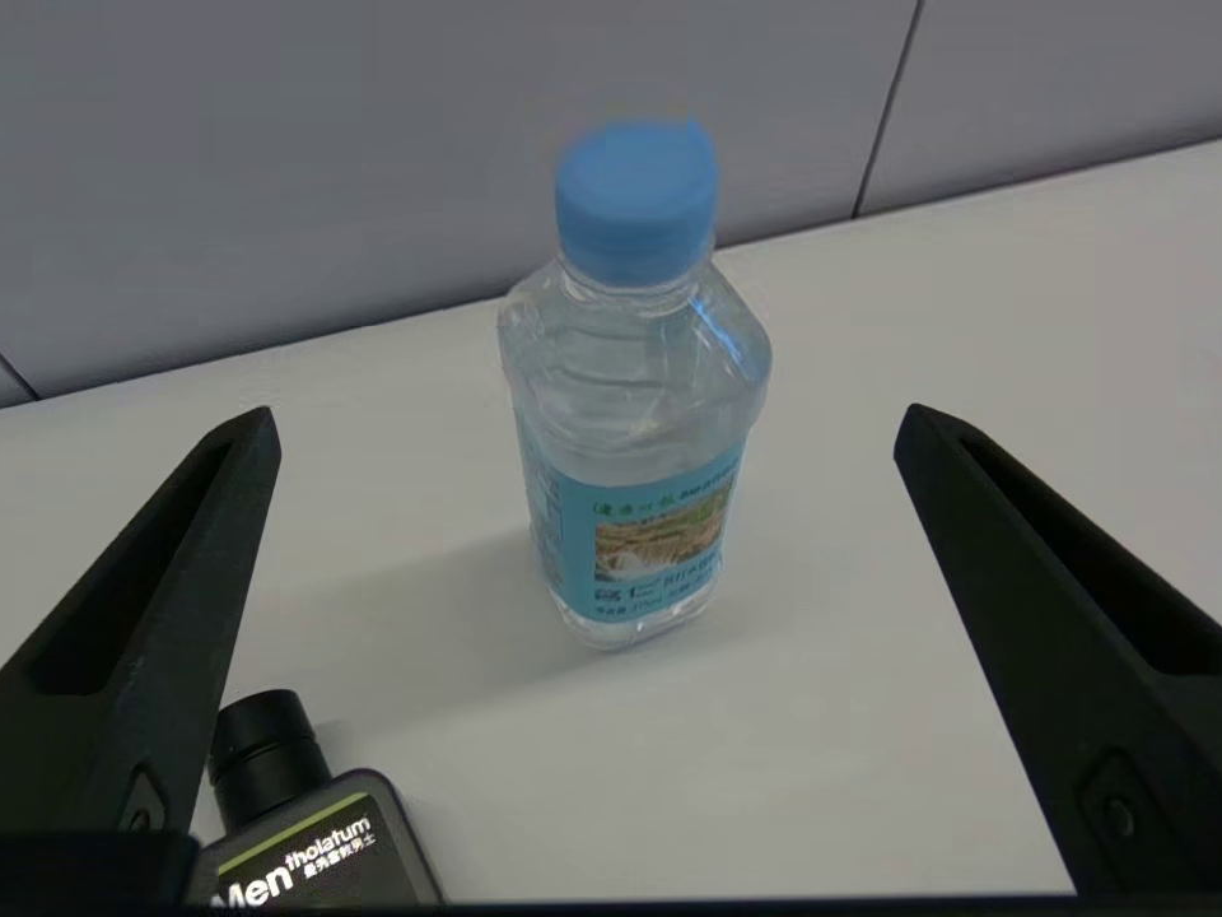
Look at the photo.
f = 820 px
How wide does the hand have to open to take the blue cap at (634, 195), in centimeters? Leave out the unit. 3.0
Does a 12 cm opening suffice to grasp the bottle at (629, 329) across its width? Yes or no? yes
